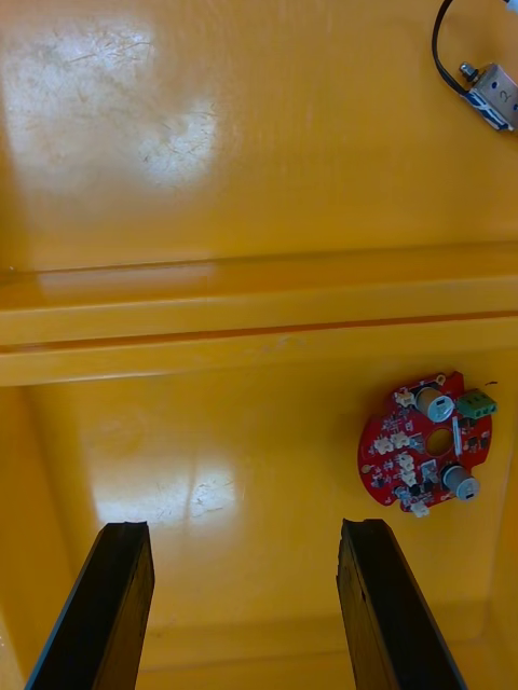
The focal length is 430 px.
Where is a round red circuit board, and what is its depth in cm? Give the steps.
Pixel: (383, 454)
Opposite edges: (376, 500), (468, 391)
Size in pixels = sqrt((468 - 376)^2 + (500 - 391)^2) = 143 px
Actual size ≈ 8.8 cm
Depth = focal length * actual size / size in pixels = 430 * 8.8 / 143 = 26.5 cm
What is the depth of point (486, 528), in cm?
29.6
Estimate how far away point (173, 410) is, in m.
0.26
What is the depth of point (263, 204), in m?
0.22
